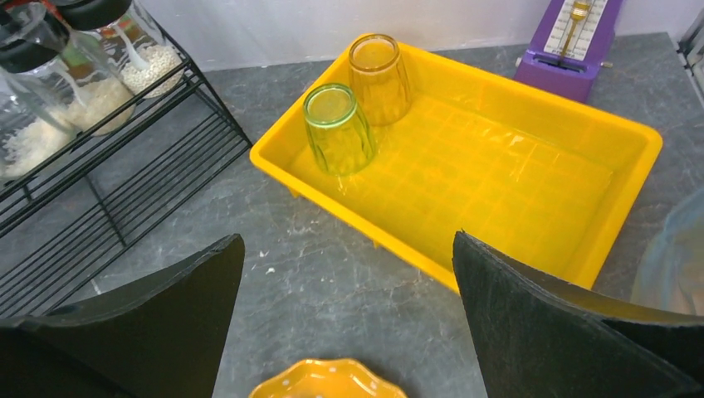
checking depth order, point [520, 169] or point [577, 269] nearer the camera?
Point [577, 269] is nearer.

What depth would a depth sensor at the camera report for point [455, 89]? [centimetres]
The depth is 46 cm.

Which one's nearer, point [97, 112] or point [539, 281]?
Looks like point [539, 281].

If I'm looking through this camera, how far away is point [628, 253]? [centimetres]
36 cm from the camera.

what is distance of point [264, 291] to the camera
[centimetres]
Roughly 41 cm from the viewpoint.

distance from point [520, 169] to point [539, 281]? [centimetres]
approx 37 cm

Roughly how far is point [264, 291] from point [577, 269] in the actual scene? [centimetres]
It comes to 32 cm.

